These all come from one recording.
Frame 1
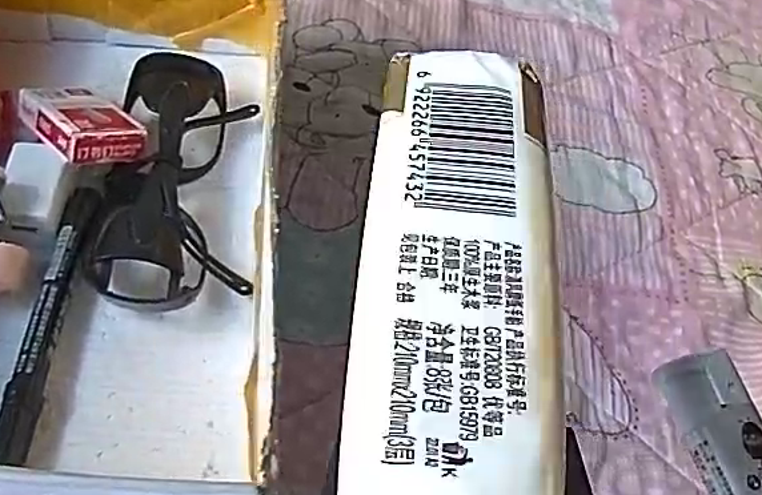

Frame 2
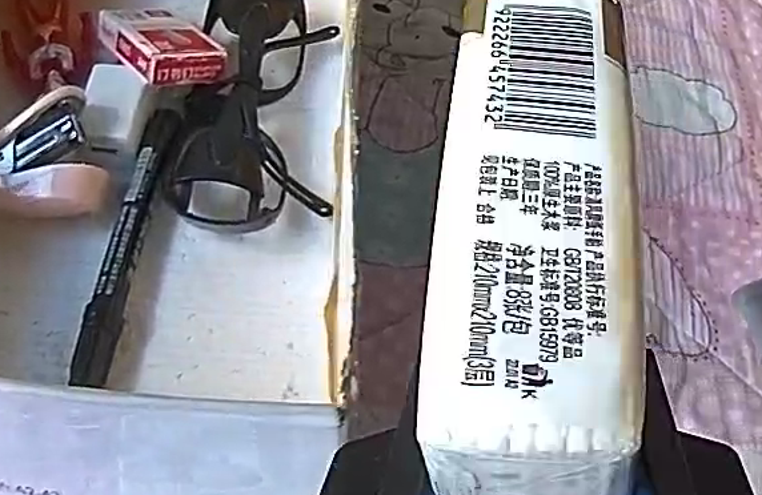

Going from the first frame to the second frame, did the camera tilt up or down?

Down

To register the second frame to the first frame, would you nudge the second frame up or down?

Down

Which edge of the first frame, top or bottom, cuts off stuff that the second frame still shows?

Bottom

